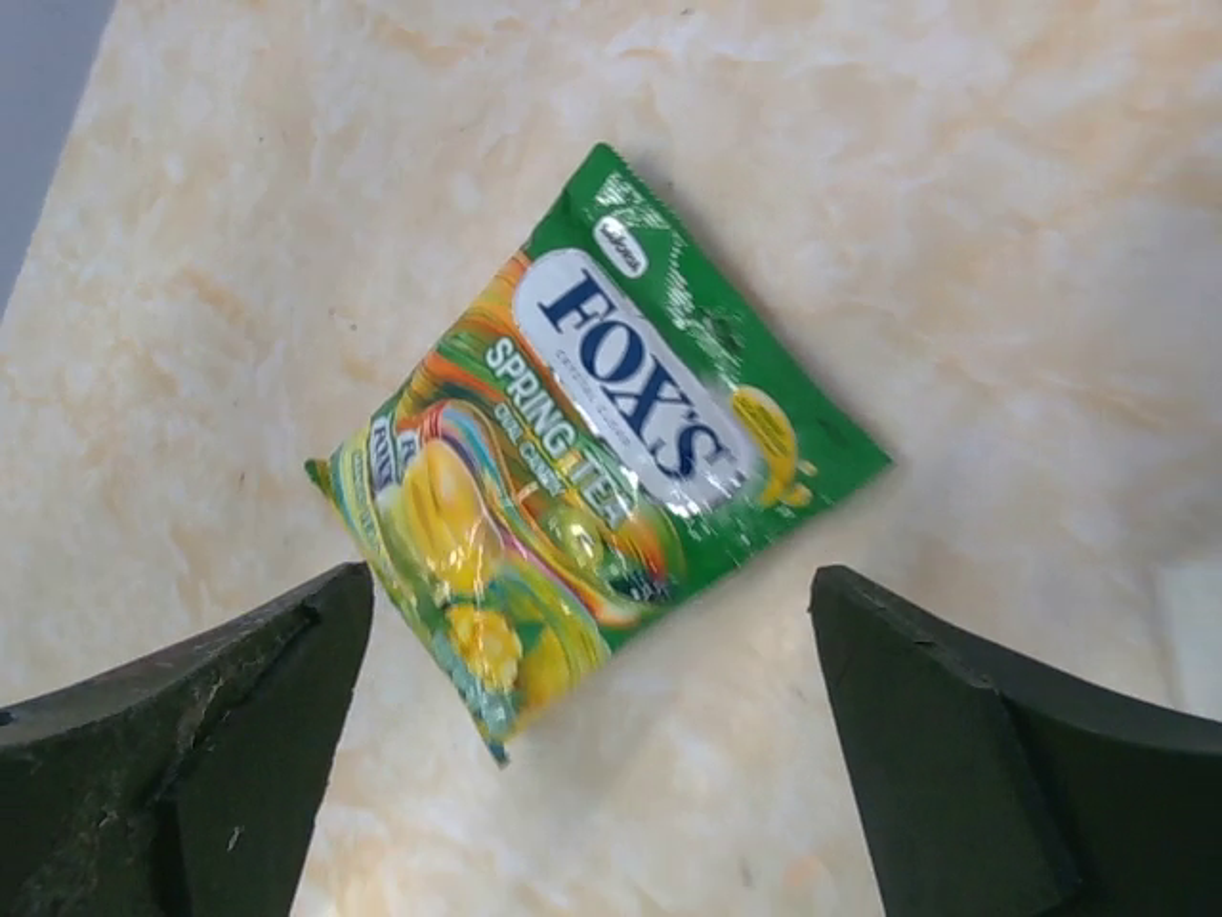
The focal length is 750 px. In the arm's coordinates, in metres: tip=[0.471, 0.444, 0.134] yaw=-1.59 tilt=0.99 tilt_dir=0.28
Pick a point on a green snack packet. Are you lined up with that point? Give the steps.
Green snack packet: pixel (608, 434)
Where the gripper would land, going straight down: (709, 546)
Error right in the image ~ -0.028 m
Error up in the image ~ 0.033 m
Image right, in the arm's axes = (cos(yaw), sin(yaw)) = (cos(-1.59), sin(-1.59)) = (-0.019, -1.000)
Image up, in the arm's axes = (-sin(yaw), cos(yaw)) = (1.000, -0.019)
Move = error right * image right + error up * image up = -0.028 * (-0.019, -1.000) + 0.033 * (1.000, -0.019) = (0.034, 0.027) m
Target = tip + move = (0.471, 0.444) + (0.034, 0.027) = (0.505, 0.471) m
Length of the move = sqrt(0.034**2 + 0.027**2) = 0.043 m
Lined up (within 0.02 m)? 0.043 >= 0.02, so no
